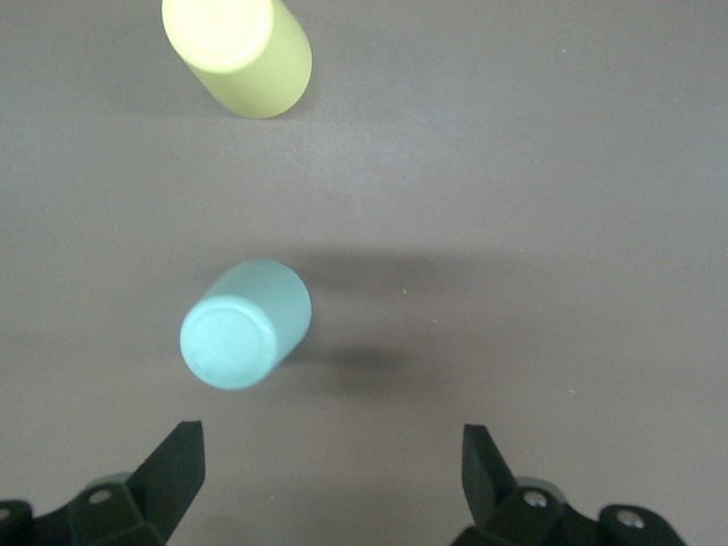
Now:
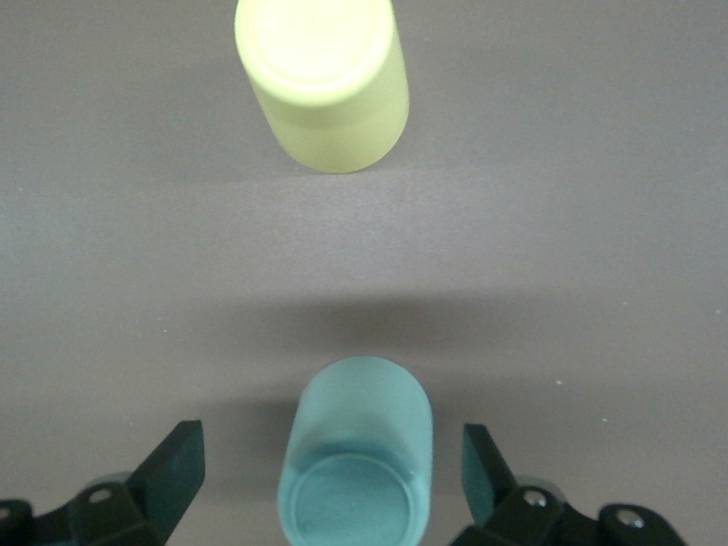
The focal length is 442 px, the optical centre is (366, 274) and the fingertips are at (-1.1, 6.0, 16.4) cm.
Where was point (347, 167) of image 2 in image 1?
[258, 115]
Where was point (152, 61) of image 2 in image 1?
[109, 9]
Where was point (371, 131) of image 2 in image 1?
[269, 91]
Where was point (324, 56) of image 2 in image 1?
[224, 39]
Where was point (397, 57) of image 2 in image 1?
[287, 37]
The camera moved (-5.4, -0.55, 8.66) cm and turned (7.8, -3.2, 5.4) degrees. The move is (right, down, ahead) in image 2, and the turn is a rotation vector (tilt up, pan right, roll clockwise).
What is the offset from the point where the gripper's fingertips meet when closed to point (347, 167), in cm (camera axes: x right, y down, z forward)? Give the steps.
In image 1: (258, 115)
Lens distortion: small
With the camera's turn undone = (258, 115) rotated by (-7.8, 3.2, -5.4) degrees = (276, 191)
Shift in x = 276 - 347 = -71 px
Pixels from centre = 276 - 366 = -90 px
Depth = (focal length * move right - pixels from centre * move ahead) / shift = (442 * (-5.4) - (-90) * 8.66) / (-71) = (-2386.8 - (-779.4)) / (-71) = -1607.4 / (-71) = 22.6 cm
Right of the camera = (x - centre x) * depth / focal length = (347 - 366) * 22.6 / 442 = -1.0 cm
Down from the camera = (y - centre y) * depth / focal length = (167 - 274) * 22.6 / 442 = -5.5 cm
Offset = (right, down, depth) - fingertips = (-1.0, -5.5, 22.6) - (-1.1, 6.0, 16.4) = (0.1, -11.5, 6.2) cm
Would the fingertips close on that exact spot? no
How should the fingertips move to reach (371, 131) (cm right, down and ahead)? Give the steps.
In image 1: (269, 91)
Lens distortion: small
With the camera's turn undone = (269, 91) rotated by (-7.8, 3.2, -5.4) degrees = (285, 168)
Shift in x = 285 - 371 = -86 px
Pixels from centre = 285 - 366 = -81 px
Depth = (focal length * move right - pixels from centre * move ahead) / shift = (442 * (-5.4) - (-81) * 8.66) / (-86) = (-2386.8 - (-701.46)) / (-86) = -1685.34 / (-86) = 19.6 cm
Right of the camera = (x - centre x) * depth / focal length = (371 - 366) * 19.6 / 442 = 0.2 cm
Down from the camera = (y - centre y) * depth / focal length = (131 - 274) * 19.6 / 442 = -6.3 cm
Offset = (right, down, depth) - fingertips = (0.2, -6.3, 19.6) - (-1.1, 6.0, 16.4) = (1.3, -12.3, 3.2) cm
Would the fingertips close on that exact spot? no
